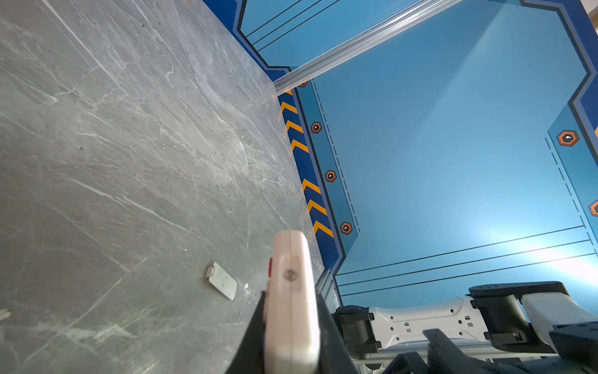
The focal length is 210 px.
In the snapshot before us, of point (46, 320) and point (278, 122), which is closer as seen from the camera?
point (46, 320)

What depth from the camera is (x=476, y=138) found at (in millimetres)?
669

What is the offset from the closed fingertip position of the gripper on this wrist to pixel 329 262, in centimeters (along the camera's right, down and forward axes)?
(14.8, 23.9, 72.2)

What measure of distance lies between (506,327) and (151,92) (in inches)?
25.42

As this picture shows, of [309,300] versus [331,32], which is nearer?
[309,300]

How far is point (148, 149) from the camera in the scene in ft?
0.809

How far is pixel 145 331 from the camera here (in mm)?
191

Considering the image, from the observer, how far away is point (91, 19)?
0.227 metres

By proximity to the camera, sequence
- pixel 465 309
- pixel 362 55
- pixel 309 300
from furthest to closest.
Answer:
1. pixel 362 55
2. pixel 465 309
3. pixel 309 300

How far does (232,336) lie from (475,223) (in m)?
0.764

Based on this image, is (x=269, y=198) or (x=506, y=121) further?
(x=506, y=121)

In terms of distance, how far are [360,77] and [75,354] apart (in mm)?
924

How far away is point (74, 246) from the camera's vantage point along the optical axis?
6.43 inches

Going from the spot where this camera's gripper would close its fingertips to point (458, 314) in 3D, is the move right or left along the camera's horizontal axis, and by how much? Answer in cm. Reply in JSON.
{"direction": "right", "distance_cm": 31.2}

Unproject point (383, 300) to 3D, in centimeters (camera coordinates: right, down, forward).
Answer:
(33.1, 39.3, 75.0)

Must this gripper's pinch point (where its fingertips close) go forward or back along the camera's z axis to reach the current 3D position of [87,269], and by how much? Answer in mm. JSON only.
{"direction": "forward", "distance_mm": 72}

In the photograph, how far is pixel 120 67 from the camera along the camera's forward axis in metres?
0.243

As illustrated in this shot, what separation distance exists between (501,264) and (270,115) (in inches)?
32.82

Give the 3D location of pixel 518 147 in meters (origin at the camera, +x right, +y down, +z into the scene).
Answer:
(0.684, -0.100, 0.630)

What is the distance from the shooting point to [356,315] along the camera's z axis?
0.444 metres

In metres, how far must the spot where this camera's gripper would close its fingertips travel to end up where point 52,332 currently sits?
0.173

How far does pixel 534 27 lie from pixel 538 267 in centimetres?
66.0

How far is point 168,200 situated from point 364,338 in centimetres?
44.0

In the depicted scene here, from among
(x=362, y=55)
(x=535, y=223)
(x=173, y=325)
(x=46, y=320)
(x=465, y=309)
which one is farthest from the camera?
(x=362, y=55)

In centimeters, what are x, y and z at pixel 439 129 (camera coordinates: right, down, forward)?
(50.2, -17.0, 70.5)

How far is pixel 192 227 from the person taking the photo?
27.3 cm

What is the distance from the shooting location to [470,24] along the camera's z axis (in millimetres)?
685
